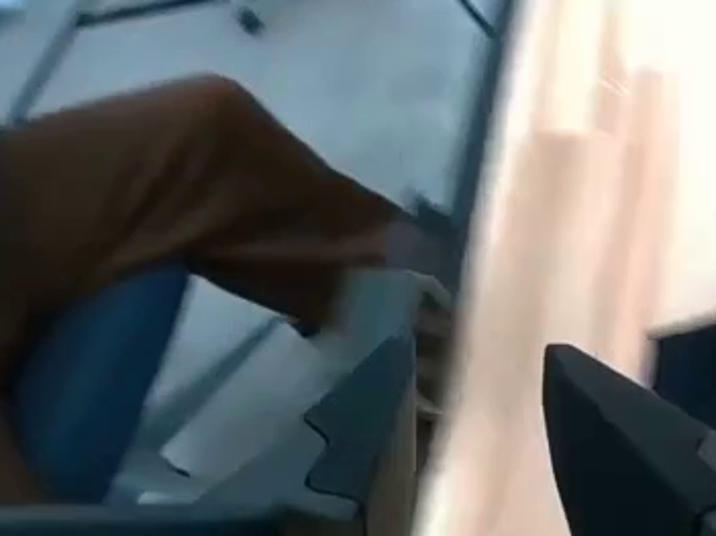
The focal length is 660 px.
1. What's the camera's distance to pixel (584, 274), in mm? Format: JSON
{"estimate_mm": 258}
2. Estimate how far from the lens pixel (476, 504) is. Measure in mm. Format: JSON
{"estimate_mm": 237}
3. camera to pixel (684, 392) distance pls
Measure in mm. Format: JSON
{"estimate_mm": 218}
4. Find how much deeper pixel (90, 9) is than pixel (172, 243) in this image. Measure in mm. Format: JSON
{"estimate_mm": 1502}
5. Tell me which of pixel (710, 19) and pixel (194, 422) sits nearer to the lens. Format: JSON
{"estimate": "pixel (710, 19)"}
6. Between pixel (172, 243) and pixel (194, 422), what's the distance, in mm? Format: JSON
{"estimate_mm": 578}
